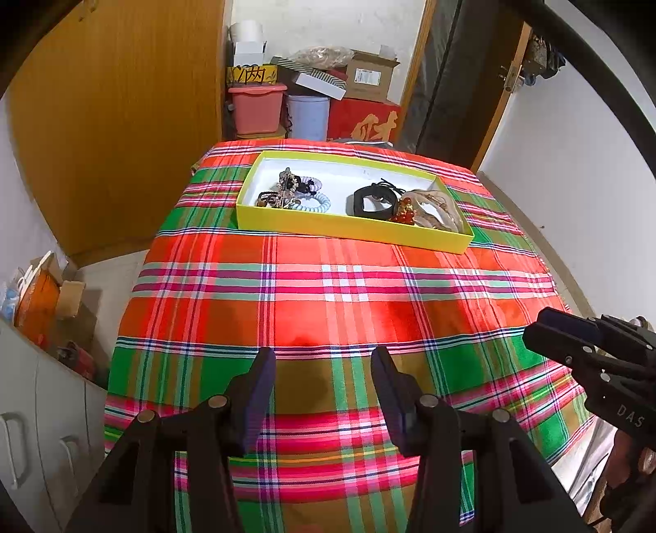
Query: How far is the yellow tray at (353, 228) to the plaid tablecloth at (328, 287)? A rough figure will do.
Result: about 3 inches
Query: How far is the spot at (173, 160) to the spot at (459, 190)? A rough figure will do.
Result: about 31 inches
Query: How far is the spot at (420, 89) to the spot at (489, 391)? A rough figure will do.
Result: about 75 inches
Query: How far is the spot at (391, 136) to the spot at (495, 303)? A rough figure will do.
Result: about 49 inches
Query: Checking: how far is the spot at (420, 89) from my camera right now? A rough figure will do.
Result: about 50 inches
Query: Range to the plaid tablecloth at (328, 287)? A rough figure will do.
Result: about 9 inches
